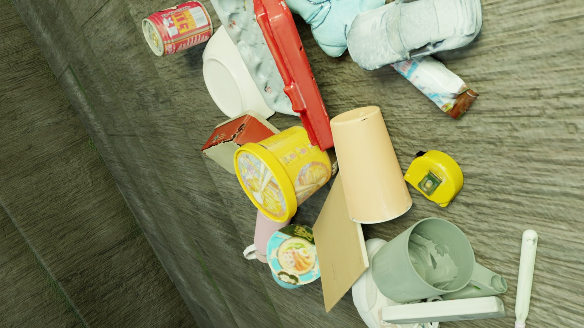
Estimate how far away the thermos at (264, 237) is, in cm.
83.2
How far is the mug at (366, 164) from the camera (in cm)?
49.3
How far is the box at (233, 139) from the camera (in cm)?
71.1
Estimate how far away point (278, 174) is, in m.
0.536
